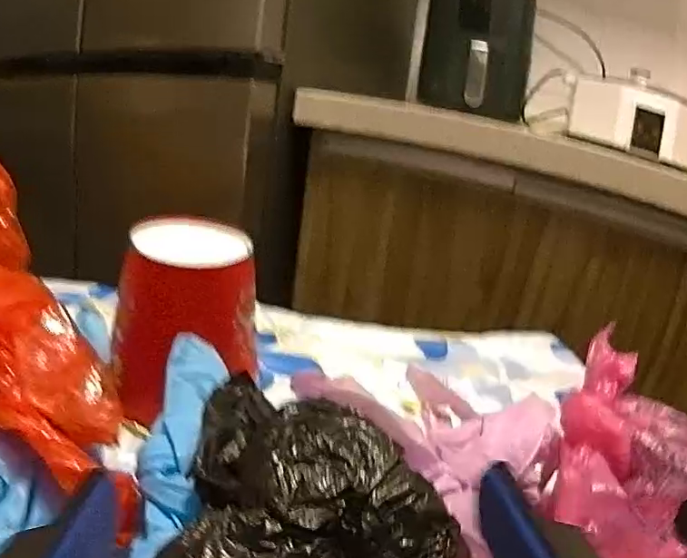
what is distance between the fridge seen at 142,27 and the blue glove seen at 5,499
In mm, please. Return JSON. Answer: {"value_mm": 789}
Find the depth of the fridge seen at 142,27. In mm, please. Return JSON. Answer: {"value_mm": 753}
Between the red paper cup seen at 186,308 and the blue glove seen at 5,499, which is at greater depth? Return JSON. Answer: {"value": "red paper cup"}
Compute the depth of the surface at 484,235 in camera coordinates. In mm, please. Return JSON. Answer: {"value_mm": 782}
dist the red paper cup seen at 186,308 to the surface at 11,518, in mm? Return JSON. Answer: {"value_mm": 103}
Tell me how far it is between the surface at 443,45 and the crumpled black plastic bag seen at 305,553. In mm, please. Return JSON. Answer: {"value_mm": 1049}
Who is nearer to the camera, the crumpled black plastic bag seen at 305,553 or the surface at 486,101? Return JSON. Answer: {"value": "crumpled black plastic bag seen at 305,553"}
